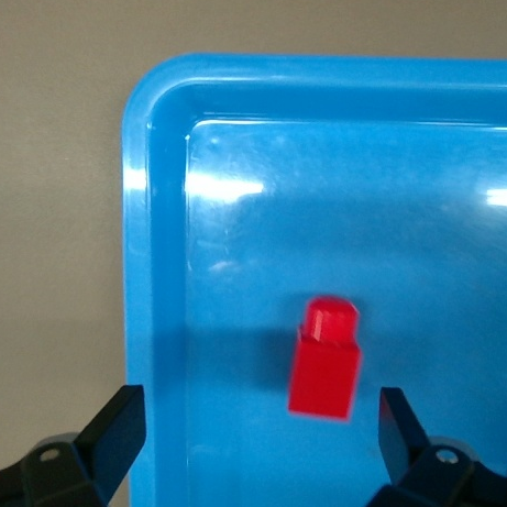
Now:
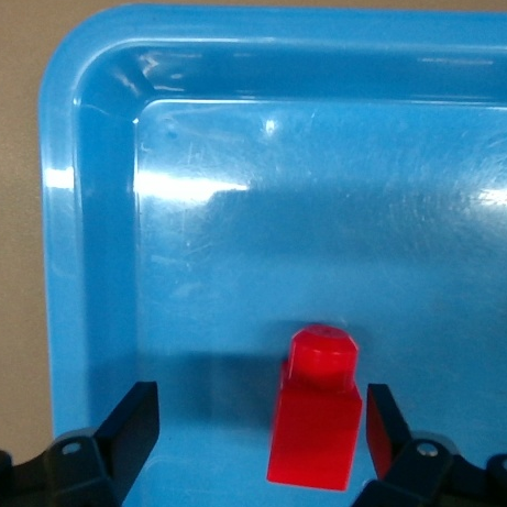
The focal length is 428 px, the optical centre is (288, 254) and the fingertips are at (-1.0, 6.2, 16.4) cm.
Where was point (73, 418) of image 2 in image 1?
[142, 378]
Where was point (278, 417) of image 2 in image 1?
[297, 363]
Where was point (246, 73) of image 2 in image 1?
[273, 101]
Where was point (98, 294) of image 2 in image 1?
[160, 269]
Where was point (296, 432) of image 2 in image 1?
[310, 374]
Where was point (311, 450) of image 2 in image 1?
[322, 387]
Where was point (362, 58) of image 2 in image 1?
[361, 92]
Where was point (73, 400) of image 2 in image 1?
[141, 361]
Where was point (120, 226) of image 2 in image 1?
[175, 217]
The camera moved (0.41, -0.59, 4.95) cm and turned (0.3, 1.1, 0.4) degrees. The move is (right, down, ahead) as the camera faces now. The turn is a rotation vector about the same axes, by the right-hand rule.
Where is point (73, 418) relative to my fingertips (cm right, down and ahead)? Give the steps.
In image 1: (142, 378)
Lens distortion: small
With the camera's turn undone = (142, 378) rotated by (-0.3, -1.1, -0.4) degrees = (133, 382)
Shift in x = 133 - 73 = 60 px
Pixels from centre = 133 - 288 = -155 px
Depth = (focal length · move right - pixels from centre · move ahead) / shift = (428 · 0.41 - (-155) · 4.95) / 60 = (175.48 - (-767.25)) / 60 = 942.73 / 60 = 15.7 cm
Right of the camera = (x - centre x) · depth / focal length = (73 - 288) · 15.7 / 428 = -7.9 cm
Down from the camera = (y - centre y) · depth / focal length = (418 - 254) · 15.7 / 428 = 6.0 cm
Offset = (right, down, depth) - fingertips = (-7.9, 6.0, 15.7) - (-1.0, 6.2, 16.4) = (-6.9, -0.2, -0.7) cm
If I closed now, would that point be between the fingertips? no
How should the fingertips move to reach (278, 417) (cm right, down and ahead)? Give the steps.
In image 1: (297, 363)
Lens distortion: small
With the camera's turn undone = (297, 363) rotated by (-0.3, -1.1, -0.4) degrees = (290, 365)
Shift in y = 365 - 417 = -52 px
Pixels from centre = 365 - 254 = 111 px
Depth = (focal length · move down - pixels from centre · move ahead) / shift = (428 · (-0.59) - 111 · 4.95) / (-52) = (-252.52 - 549.45) / (-52) = -801.97 / (-52) = 15.4 cm
Right of the camera = (x - centre x) · depth / focal length = (278 - 288) · 15.4 / 428 = -0.4 cm
Down from the camera = (y - centre y) · depth / focal length = (417 - 254) · 15.4 / 428 = 5.9 cm
Offset = (right, down, depth) - fingertips = (-0.4, 5.9, 15.4) - (-1.0, 6.2, 16.4) = (0.6, -0.3, -1.0) cm
If I closed now, would that point be between the fingertips? yes
